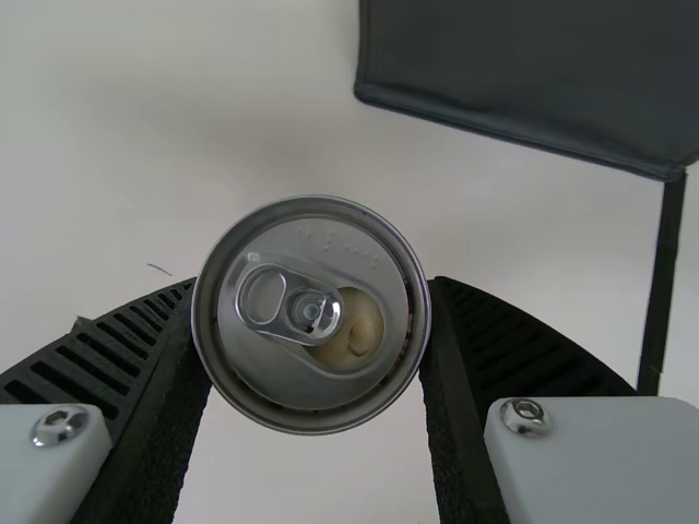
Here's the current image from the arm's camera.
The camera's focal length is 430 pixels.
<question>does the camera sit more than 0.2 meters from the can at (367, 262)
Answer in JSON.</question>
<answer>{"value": false}</answer>
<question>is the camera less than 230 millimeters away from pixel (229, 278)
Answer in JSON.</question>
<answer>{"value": true}</answer>
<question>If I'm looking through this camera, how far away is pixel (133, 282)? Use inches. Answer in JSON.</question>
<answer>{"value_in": 14.1}</answer>
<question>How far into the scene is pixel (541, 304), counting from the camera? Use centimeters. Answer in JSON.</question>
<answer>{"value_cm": 35.6}</answer>
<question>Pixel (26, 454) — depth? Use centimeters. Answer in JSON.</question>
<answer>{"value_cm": 5.9}</answer>
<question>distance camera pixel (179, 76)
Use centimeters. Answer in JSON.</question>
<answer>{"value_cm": 39.8}</answer>
